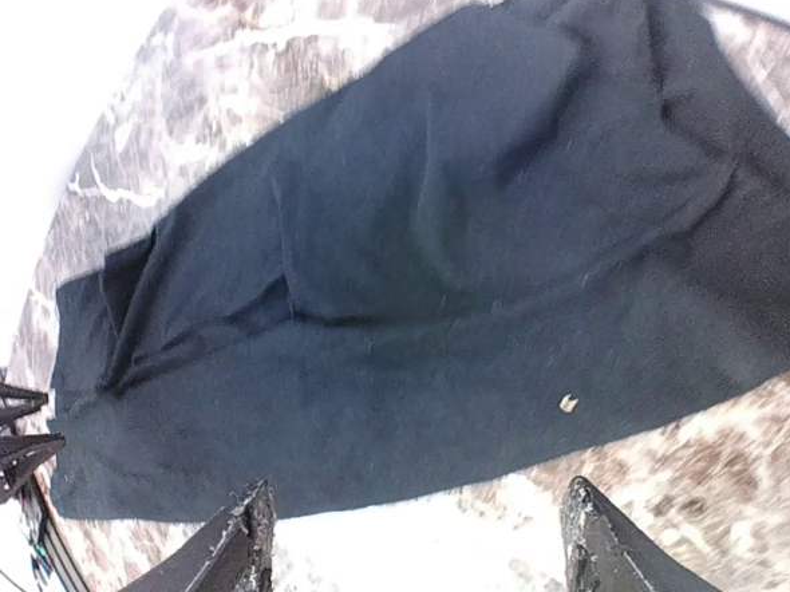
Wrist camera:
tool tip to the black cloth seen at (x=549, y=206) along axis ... 0.16 metres.
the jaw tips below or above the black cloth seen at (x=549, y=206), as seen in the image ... Below.
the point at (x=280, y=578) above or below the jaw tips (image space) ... Below.
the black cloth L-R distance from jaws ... Right 0.07 metres.
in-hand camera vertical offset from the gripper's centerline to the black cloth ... Up 0.02 metres.
